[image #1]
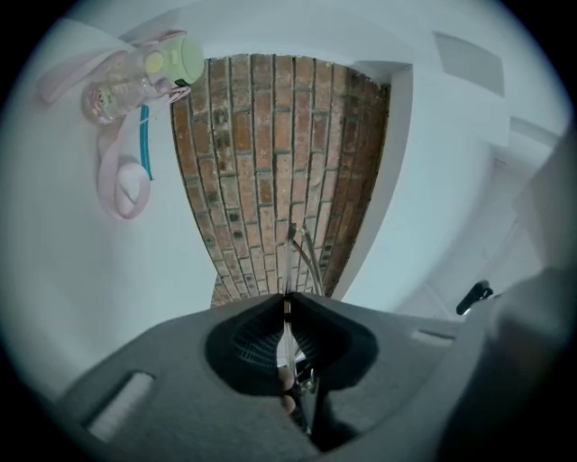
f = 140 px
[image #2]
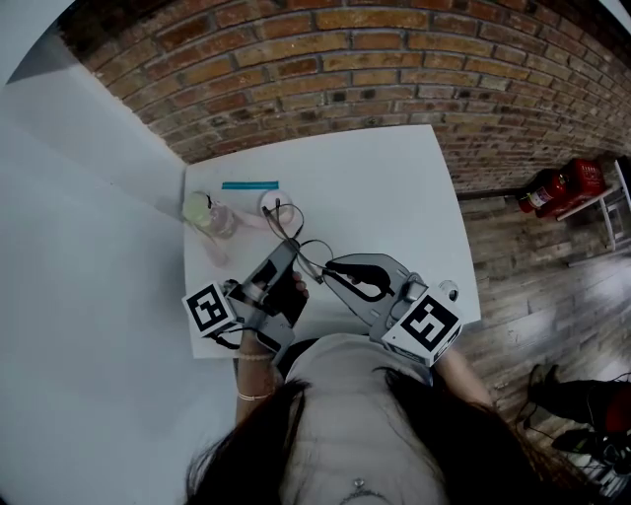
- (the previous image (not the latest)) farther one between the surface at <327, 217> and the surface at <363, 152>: the surface at <327, 217>
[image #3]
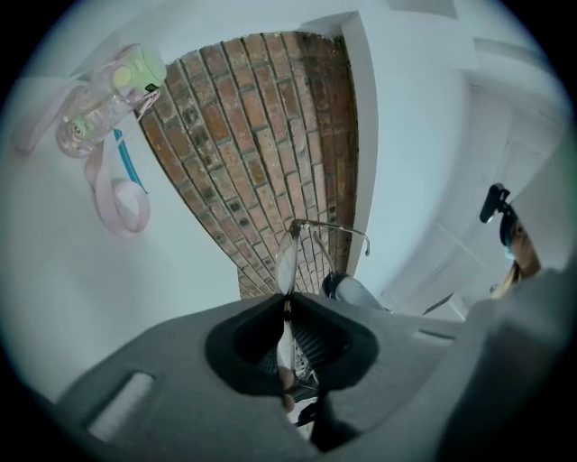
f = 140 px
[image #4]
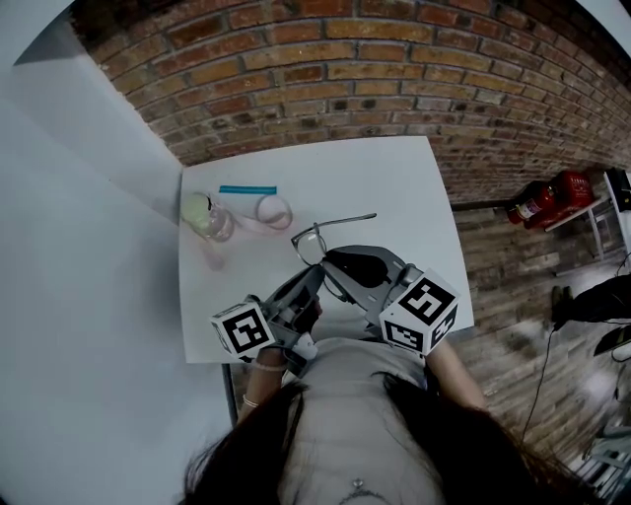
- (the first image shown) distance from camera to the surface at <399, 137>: 297 millimetres
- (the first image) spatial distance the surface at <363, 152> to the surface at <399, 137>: 143 millimetres
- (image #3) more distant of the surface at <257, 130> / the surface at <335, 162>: the surface at <335, 162>
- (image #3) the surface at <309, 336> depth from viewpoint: 78 millimetres
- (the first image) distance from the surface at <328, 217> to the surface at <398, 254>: 433 millimetres
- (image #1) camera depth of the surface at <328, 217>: 568 millimetres
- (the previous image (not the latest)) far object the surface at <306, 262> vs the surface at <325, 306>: the surface at <306, 262>
